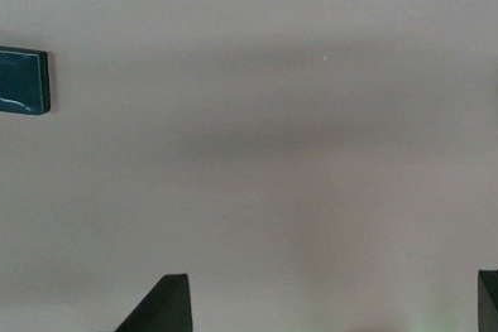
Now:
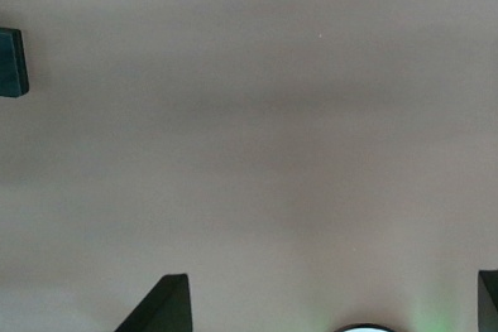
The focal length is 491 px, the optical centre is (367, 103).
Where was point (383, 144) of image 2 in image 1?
[384, 162]
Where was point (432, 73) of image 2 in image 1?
[430, 94]
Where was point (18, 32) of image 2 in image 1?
[44, 54]
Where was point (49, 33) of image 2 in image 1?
[73, 55]
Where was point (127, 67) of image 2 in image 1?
[143, 87]
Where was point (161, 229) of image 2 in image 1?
[168, 246]
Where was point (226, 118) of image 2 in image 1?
[235, 136]
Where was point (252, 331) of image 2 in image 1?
out of view
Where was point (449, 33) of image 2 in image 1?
[445, 56]
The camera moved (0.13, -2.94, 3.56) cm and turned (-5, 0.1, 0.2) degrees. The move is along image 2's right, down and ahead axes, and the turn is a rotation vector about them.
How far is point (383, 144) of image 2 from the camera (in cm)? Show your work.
Same point in image 1: (384, 162)
Lens distortion: small
With the camera's turn undone = (384, 162) rotated by (5, -0.1, -0.2) degrees = (383, 119)
Shift in y = 119 − 144 = -25 px
Pixels from centre = 119 − 103 = 16 px
Depth = (focal length × move down − pixels from centre × move ahead) / shift = (491 × (-2.94) − 16 × 3.56) / (-25) = (-1443.54 − 56.96) / (-25) = -1500.5 / (-25) = 60.0 cm
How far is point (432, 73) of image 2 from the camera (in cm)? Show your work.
Same point in image 1: (430, 94)
Lens distortion: small
With the camera's turn undone = (430, 94) rotated by (5, -0.1, -0.2) degrees = (429, 51)
Shift in y = 51 − 73 = -22 px
Pixels from centre = 51 − 103 = -52 px
Depth = (focal length × move down − pixels from centre × move ahead) / shift = (491 × (-2.94) − (-52) × 3.56) / (-22) = (-1443.54 − (-185.12)) / (-22) = -1258.42 / (-22) = 57.2 cm
